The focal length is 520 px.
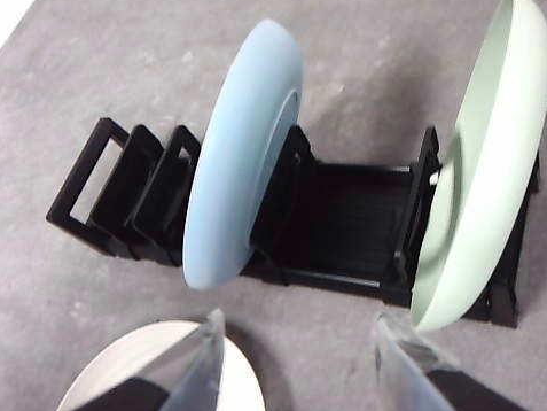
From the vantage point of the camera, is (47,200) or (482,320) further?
(47,200)

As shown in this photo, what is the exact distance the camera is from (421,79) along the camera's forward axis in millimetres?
482

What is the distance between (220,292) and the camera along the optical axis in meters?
0.460

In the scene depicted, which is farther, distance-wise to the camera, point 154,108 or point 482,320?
point 154,108

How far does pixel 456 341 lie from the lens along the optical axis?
0.350 m

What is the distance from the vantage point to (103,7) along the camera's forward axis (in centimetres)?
82.7

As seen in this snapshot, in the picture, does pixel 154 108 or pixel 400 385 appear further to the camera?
pixel 154 108

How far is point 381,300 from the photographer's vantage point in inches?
15.34

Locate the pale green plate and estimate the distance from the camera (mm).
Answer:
(492, 150), 207 mm

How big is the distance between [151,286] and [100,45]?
0.430 m

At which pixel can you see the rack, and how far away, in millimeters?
[337,225], 434 millimeters

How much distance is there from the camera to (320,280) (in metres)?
0.404

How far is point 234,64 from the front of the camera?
0.299m

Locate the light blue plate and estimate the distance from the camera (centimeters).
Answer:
(240, 150), 29.3 centimeters

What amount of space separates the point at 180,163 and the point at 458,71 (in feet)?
0.879

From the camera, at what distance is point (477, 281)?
23.2 cm

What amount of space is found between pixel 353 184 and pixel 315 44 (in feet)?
0.660

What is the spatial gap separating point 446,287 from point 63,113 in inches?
24.81

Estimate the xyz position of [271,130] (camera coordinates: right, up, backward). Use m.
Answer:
(-0.001, 0.046, -0.320)

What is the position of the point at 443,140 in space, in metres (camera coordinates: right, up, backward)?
(0.145, 0.055, -0.438)
